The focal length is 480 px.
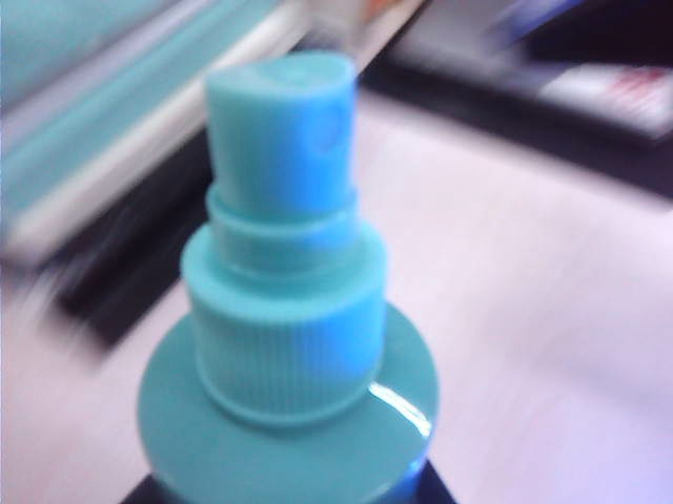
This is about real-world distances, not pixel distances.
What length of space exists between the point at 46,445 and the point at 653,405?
302 millimetres

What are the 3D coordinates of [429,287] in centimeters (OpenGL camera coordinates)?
(5.1, -2.0, -28.6)

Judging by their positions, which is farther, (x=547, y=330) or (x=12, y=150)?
(x=547, y=330)

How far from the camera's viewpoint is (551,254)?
30.7 centimetres

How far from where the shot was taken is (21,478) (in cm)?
21.1

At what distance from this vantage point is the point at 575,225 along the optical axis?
324mm

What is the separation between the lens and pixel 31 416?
228 mm

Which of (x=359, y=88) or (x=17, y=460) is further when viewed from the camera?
(x=359, y=88)

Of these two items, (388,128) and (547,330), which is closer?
(547,330)

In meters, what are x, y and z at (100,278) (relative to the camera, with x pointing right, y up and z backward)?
(-0.125, -0.013, -0.245)

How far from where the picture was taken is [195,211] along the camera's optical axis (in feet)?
0.957

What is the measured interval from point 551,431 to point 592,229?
0.485 feet

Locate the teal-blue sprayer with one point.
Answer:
[289,348]

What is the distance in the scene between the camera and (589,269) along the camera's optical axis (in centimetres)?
30.3

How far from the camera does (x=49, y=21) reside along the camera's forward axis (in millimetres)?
242

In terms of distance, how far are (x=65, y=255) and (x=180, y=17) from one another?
15.1 centimetres

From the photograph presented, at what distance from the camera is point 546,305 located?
28.5 centimetres

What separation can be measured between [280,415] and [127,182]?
0.222m
